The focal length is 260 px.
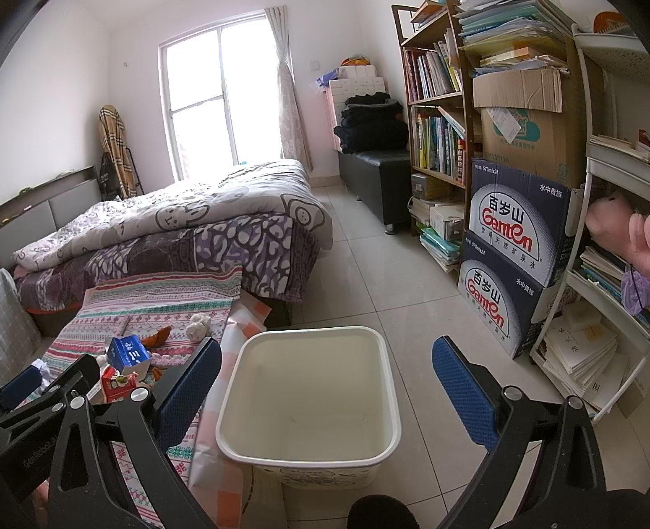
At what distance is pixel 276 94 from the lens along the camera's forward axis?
2111mm

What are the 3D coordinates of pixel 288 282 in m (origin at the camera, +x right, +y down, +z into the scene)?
(-0.097, 0.046, 0.675)

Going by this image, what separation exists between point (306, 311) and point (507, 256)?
66.3 centimetres

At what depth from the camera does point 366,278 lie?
3.340ft

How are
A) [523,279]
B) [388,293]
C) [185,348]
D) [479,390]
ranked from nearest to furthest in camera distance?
[479,390] → [185,348] → [523,279] → [388,293]

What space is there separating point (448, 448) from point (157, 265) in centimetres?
88.9

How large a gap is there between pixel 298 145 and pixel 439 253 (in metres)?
1.940

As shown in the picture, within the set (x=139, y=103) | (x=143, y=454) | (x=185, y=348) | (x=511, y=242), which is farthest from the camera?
(x=139, y=103)

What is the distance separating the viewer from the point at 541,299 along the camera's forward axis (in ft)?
1.473

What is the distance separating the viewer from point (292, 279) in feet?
2.250

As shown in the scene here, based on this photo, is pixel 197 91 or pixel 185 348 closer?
pixel 185 348

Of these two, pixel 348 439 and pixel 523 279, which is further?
pixel 523 279

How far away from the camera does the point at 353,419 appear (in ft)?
1.510

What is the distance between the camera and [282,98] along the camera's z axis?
2110mm

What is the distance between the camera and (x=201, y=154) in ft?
8.021

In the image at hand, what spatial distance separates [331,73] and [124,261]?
2.050m

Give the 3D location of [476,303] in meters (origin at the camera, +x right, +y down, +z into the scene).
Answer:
(0.496, 0.126, 0.736)

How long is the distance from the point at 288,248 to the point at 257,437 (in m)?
0.467

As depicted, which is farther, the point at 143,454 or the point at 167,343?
the point at 167,343

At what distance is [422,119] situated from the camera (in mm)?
947

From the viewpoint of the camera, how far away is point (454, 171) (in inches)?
31.75

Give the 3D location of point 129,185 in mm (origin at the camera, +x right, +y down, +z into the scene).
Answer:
(-2169, -886, 2166)

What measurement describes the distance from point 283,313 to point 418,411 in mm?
498
